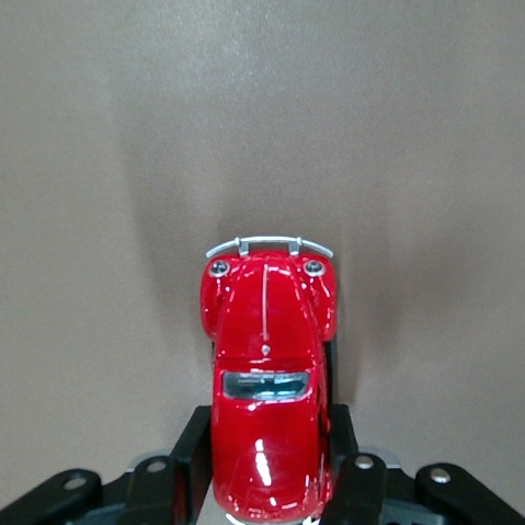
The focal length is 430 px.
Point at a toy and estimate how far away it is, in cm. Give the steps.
Location: (265, 384)
Endpoints: (214, 380), (330, 380)
Size in pixels = 330 - 214 = 116 px
True size ~ 3.8 cm
Depth = focal length * true size / size in pixels = 430 * 3.8 / 116 = 14.1 cm
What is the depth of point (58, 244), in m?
0.156
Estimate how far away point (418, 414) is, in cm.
16.6
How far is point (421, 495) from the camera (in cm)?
10.5
